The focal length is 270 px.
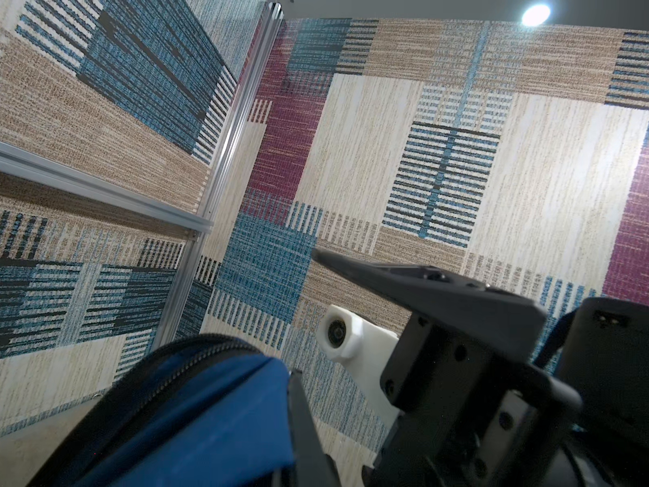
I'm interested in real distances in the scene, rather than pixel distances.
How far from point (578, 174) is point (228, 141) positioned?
70.7 centimetres

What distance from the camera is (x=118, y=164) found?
1.389 ft

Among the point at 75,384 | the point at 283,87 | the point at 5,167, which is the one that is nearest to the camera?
the point at 5,167

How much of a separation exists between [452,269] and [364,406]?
0.303m

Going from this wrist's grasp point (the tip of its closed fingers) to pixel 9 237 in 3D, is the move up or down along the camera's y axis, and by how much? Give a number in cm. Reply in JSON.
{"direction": "up", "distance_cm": 5.5}

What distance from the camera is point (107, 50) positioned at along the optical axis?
1.157 feet

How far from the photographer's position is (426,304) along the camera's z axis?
0.109 metres

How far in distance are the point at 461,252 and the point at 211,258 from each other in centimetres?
55.5

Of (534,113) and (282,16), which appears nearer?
(534,113)

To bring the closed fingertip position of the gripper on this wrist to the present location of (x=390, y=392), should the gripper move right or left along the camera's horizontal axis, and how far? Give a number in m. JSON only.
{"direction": "right", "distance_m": 0.045}

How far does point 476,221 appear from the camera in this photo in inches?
22.08

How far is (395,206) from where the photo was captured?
23.25 inches

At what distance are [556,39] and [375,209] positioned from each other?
43.6 cm

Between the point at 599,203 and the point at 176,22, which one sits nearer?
the point at 176,22

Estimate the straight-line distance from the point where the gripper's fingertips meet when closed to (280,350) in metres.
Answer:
0.550

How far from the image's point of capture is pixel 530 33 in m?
0.580

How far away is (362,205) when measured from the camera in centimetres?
60.4

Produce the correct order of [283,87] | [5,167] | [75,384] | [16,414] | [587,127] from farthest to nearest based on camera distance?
[283,87] → [587,127] → [75,384] → [16,414] → [5,167]

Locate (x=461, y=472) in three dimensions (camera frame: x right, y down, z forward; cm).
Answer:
(4.7, 7.6, 10.8)

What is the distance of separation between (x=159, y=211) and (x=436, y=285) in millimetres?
513

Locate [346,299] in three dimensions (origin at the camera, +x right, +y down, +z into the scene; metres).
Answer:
(0.040, 0.110, 0.592)

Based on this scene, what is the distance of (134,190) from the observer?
46.8 cm

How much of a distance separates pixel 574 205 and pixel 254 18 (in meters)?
0.768

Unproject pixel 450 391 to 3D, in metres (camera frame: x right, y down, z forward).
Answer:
(0.048, 0.054, 0.117)

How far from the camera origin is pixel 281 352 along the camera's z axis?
608 mm

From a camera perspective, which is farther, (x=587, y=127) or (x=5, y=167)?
(x=587, y=127)

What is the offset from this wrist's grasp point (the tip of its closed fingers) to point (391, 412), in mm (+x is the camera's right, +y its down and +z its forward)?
(49, 35, 59)
